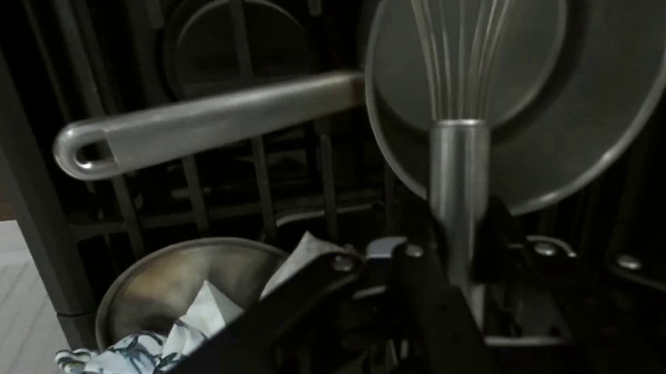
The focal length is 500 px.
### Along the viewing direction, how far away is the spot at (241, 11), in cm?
34cm.

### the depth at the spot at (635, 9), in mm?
296mm.

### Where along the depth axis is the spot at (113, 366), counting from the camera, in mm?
384mm.

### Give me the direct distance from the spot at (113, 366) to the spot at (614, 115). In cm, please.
40cm.

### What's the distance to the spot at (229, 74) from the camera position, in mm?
396mm.

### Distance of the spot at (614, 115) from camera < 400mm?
Yes.

